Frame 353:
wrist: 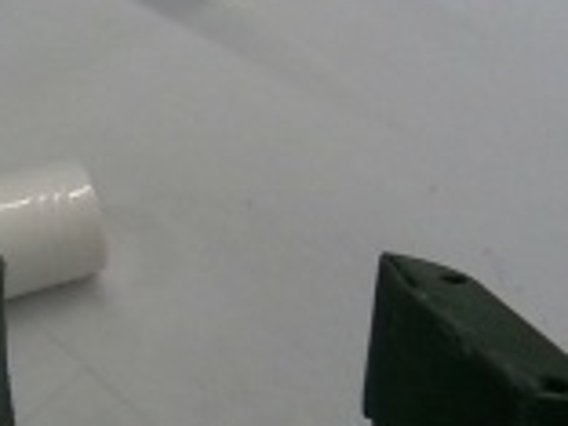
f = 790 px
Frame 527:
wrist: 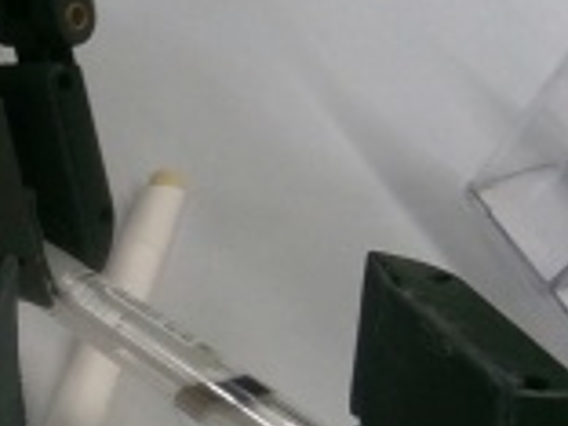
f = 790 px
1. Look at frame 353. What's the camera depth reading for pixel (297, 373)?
0.167 m
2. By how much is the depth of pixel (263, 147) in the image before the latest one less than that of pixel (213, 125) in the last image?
0.045 m
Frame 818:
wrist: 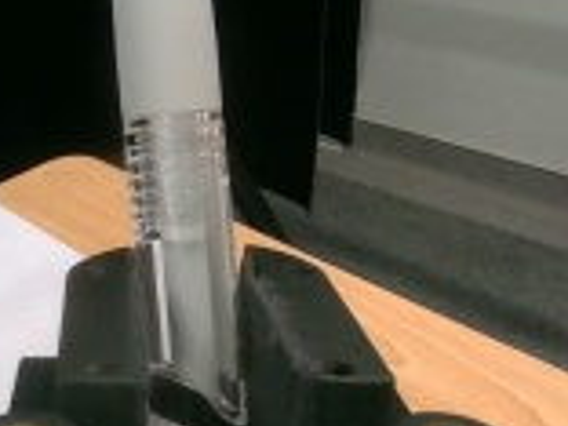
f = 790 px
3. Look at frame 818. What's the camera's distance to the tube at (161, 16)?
0.102 m
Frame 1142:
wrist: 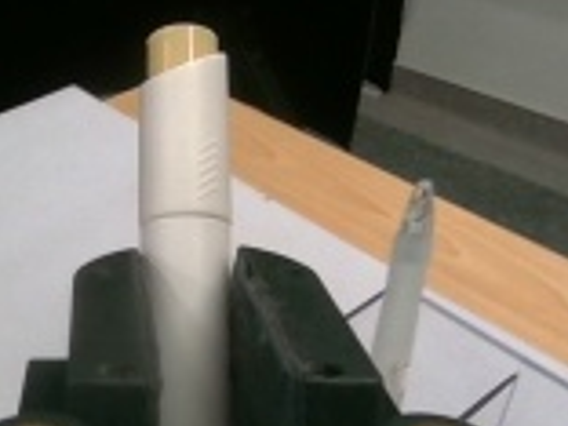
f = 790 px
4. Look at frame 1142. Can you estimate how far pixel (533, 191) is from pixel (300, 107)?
0.506 m
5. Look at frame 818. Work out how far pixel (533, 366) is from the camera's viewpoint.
0.363 m
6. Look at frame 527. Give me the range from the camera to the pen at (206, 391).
0.136 m
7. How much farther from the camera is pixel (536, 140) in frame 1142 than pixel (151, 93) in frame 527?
1.544 m
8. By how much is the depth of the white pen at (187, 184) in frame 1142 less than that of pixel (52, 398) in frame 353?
0.061 m
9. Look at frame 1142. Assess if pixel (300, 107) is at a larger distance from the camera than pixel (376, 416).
Yes
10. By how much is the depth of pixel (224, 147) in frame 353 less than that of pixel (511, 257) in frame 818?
1.329 m
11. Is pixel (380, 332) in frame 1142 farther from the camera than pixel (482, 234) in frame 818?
No
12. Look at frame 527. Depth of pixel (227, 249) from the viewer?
0.225 m
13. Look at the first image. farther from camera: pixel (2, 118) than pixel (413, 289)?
Yes
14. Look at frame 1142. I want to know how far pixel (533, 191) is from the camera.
1.682 m
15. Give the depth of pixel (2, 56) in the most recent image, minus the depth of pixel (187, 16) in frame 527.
0.742 m
